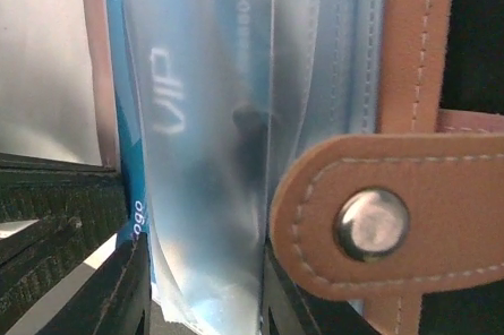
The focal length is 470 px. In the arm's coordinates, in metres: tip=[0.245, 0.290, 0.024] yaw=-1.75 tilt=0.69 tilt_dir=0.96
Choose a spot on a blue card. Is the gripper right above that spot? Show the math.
Blue card: pixel (197, 61)
Spot straight below the gripper: (230, 261)
Error right in the image ≈ -0.008 m
Error up in the image ≈ 0.043 m
Image right, in the arm's axes = (cos(yaw), sin(yaw)) = (cos(-1.75), sin(-1.75)) = (-0.178, -0.984)
Image up, in the arm's axes = (-sin(yaw), cos(yaw)) = (0.984, -0.178)
Move = error right * image right + error up * image up = -0.008 * (-0.178, -0.984) + 0.043 * (0.984, -0.178) = (0.044, 0.000) m
Target = tip + move = (0.245, 0.290) + (0.044, 0.000) = (0.289, 0.290) m
Length of the move = sqrt(0.044^2 + 0.000^2) = 0.044 m
Lined up (within 0.02 m)? 0.044 >= 0.02, so no
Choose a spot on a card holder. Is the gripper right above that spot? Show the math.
Card holder: pixel (412, 5)
Spot straight below the gripper: (230, 261)
Error right in the image ≈ 0.032 m
Error up in the image ≈ 0.054 m
Image right, in the arm's axes = (cos(yaw), sin(yaw)) = (cos(-1.75), sin(-1.75)) = (-0.178, -0.984)
Image up, in the arm's axes = (-sin(yaw), cos(yaw)) = (0.984, -0.178)
Move = error right * image right + error up * image up = 0.032 * (-0.178, -0.984) + 0.054 * (0.984, -0.178) = (0.047, -0.041) m
Target = tip + move = (0.245, 0.290) + (0.047, -0.041) = (0.292, 0.249) m
Length of the move = sqrt(0.047^2 + (-0.041)^2) = 0.062 m
Lined up (within 0.02 m)? 0.062 >= 0.02, so no
